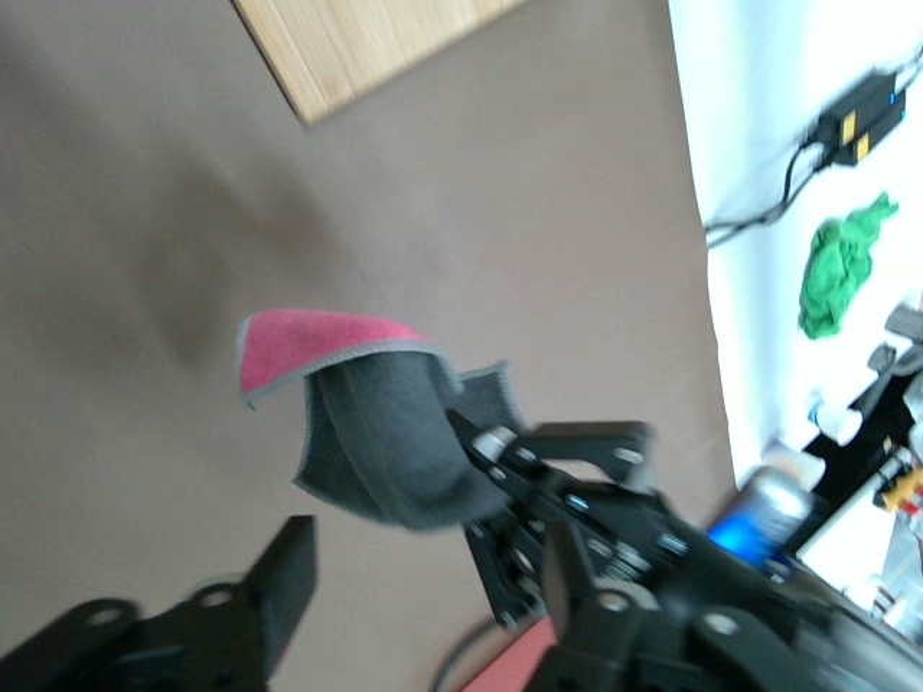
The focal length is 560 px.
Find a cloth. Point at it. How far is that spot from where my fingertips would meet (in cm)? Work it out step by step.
Where the fingertips would meet: pixel (430, 563), depth ≈ 16.4 cm
Cloth: pixel (838, 270), depth ≈ 85.3 cm
Ahead = object depth - fingertip depth = 85.3 - 16.4 = 68.9 cm
Right of the fingertips ≈ 58.4 cm
Down from the fingertips ≈ -18.8 cm
Total distance = √(ahead² + right² + down²) = √(68.9² + 58.4² + (-18.8)²) = 92.3 cm
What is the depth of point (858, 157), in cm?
74.4
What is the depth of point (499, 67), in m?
0.450
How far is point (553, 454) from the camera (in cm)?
26.0
